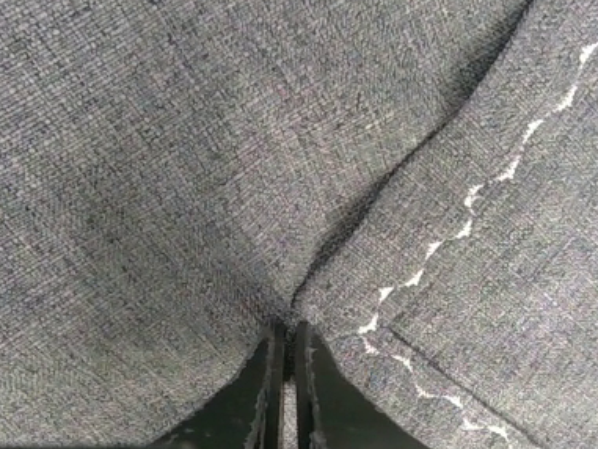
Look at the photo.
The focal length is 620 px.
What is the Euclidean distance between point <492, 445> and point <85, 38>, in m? 0.156 m.
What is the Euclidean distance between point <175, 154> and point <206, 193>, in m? 0.011 m.
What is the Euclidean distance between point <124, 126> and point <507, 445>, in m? 0.145 m.
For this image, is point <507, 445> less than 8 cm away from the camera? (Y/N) N.
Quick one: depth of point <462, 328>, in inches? 6.6 in.
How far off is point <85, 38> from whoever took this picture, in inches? 4.7 in.
